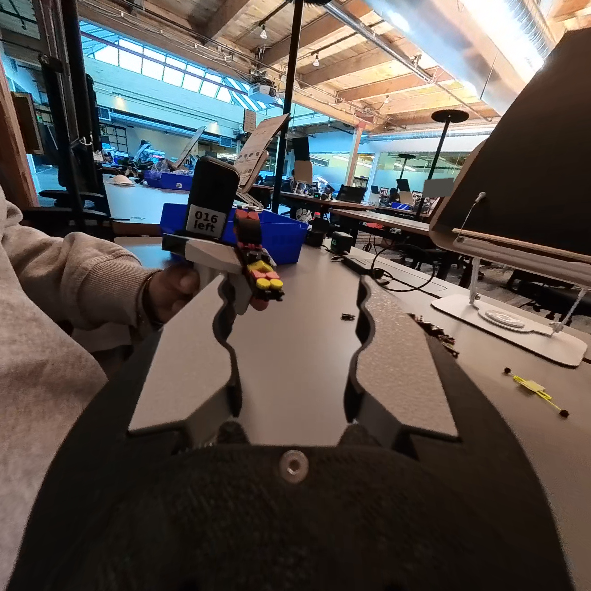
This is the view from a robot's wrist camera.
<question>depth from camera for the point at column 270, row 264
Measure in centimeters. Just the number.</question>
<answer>16.2</answer>
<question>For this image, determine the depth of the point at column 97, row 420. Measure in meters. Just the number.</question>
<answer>0.062</answer>
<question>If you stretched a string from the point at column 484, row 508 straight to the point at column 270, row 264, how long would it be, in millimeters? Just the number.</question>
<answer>140</answer>
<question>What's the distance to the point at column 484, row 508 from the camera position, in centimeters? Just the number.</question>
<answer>4.8</answer>
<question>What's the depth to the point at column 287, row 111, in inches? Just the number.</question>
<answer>62.0</answer>
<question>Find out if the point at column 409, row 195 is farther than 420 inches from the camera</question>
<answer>No.</answer>
